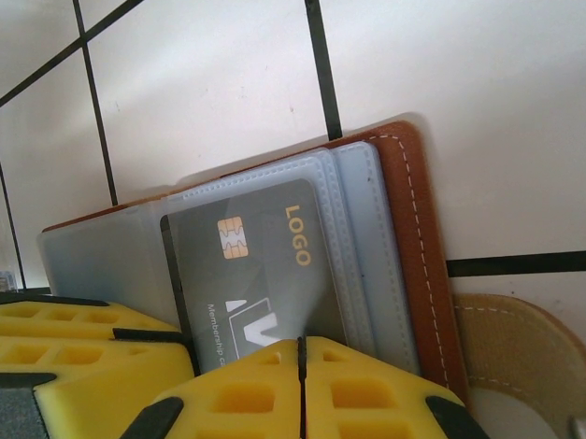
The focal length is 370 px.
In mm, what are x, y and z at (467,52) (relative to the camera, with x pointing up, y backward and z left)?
(34, -75, -36)

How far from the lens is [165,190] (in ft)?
0.43

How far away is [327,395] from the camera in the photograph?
0.06 metres

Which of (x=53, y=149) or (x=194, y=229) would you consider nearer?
(x=194, y=229)

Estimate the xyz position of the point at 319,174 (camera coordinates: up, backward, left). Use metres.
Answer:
(0.011, -0.088, -0.006)

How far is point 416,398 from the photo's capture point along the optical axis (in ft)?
0.20

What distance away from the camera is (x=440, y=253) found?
0.08 meters

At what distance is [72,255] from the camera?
0.16m

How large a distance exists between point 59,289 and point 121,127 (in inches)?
3.28

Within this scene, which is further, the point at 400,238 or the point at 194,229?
the point at 194,229

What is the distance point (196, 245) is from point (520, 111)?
8.9 centimetres

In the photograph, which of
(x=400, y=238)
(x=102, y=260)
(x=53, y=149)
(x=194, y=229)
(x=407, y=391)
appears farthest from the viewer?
(x=53, y=149)

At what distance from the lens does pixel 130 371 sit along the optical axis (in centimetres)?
9.3

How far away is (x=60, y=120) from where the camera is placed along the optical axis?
0.531 ft

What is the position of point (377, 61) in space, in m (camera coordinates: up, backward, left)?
(0.037, -0.086, -0.020)

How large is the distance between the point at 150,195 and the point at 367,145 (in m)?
0.09

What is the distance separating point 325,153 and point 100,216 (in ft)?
0.33

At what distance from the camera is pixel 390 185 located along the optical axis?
0.09 metres

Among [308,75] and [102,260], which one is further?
[102,260]

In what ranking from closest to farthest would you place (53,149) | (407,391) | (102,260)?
(407,391), (102,260), (53,149)

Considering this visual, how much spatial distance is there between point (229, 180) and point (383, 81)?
1.86 inches

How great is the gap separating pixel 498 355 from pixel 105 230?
0.439 feet

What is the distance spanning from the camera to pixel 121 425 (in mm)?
89
